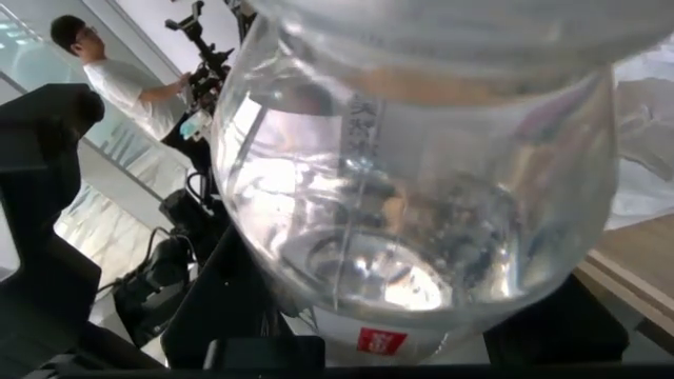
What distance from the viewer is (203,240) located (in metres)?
0.632

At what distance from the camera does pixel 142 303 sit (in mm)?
630

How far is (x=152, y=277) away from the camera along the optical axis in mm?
620

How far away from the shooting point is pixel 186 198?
63.6 cm

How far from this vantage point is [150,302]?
0.632 m

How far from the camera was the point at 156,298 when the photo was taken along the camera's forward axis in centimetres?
63.3
